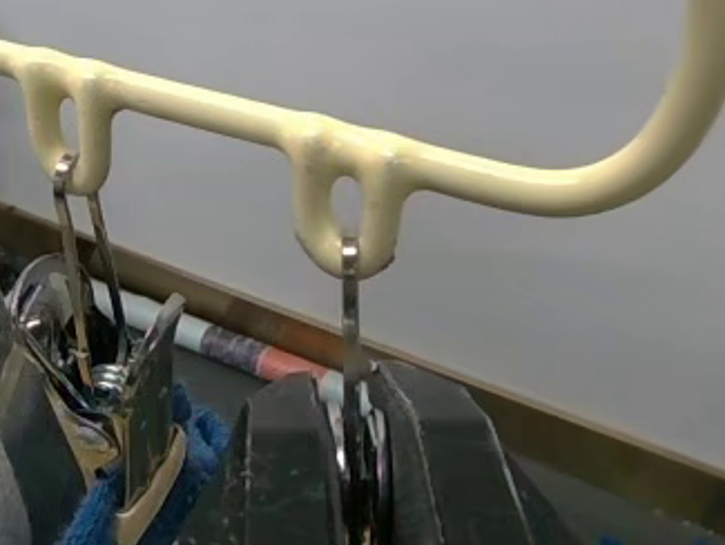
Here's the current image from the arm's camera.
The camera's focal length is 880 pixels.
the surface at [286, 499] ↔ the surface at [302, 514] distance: 2 mm.
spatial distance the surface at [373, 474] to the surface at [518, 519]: 18 mm.
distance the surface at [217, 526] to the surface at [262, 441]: 10 mm.
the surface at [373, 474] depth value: 85 mm.
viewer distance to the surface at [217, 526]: 70 mm.
